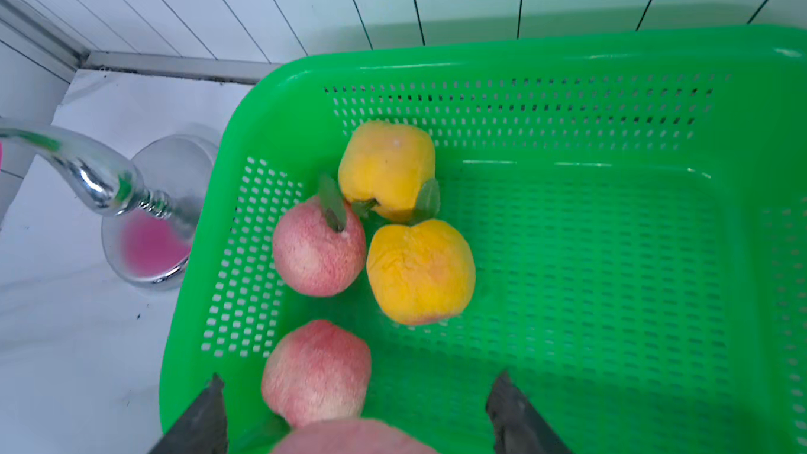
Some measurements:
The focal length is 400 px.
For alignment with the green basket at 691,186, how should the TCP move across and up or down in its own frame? It's 9.0 in right and 1.5 in down.
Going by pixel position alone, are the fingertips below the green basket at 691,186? Yes.
